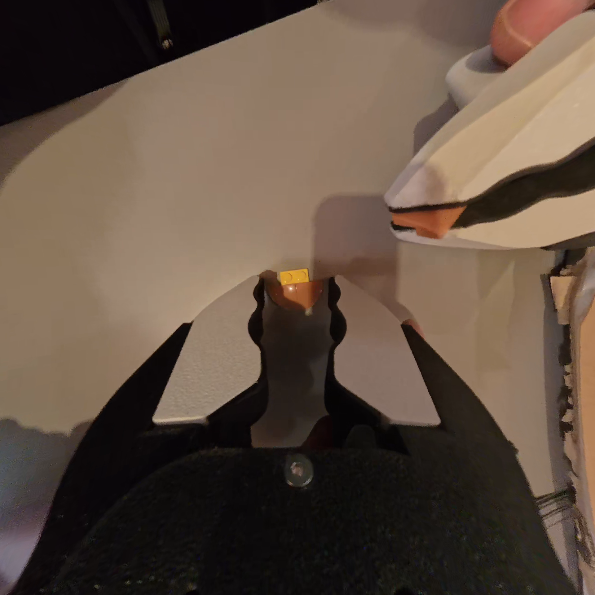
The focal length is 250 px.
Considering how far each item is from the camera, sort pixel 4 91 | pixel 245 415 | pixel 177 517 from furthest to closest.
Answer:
1. pixel 4 91
2. pixel 245 415
3. pixel 177 517

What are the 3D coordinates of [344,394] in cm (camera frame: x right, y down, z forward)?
(1.3, 2.7, 6.9)

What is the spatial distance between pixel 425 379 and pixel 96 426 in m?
0.09

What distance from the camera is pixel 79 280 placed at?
148 millimetres

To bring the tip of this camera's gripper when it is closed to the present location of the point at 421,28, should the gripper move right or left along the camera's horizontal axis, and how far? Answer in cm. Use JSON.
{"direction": "right", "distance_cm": 7.1}

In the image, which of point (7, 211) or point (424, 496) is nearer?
point (424, 496)

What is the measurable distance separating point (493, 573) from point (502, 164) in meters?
0.09

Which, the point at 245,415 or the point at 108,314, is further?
the point at 108,314

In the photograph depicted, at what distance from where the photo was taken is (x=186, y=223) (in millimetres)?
147

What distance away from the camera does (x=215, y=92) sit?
0.472ft

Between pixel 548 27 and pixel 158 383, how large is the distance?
14.1 centimetres

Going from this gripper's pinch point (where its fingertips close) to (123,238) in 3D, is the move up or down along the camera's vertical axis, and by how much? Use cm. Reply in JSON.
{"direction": "up", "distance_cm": 2.5}

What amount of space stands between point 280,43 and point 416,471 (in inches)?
8.08

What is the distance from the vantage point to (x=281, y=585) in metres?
0.04

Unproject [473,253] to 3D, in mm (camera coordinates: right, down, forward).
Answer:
(104, -26, 147)

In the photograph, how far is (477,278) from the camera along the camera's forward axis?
0.15 meters

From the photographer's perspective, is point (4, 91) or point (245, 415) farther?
point (4, 91)

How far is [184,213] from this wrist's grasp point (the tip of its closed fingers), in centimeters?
7.7

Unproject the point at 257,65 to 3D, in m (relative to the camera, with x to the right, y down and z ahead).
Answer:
(-0.023, -0.133, 0.143)

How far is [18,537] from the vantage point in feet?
0.50

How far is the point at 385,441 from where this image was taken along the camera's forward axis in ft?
0.21

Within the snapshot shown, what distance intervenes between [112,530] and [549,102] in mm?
125

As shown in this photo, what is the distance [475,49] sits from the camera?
0.14 m

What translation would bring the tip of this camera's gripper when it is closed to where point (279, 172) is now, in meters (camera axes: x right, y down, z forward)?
(-0.010, -0.064, 0.002)

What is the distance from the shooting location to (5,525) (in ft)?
0.50

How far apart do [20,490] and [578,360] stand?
323mm

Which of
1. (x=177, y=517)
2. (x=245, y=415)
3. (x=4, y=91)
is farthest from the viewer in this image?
(x=4, y=91)
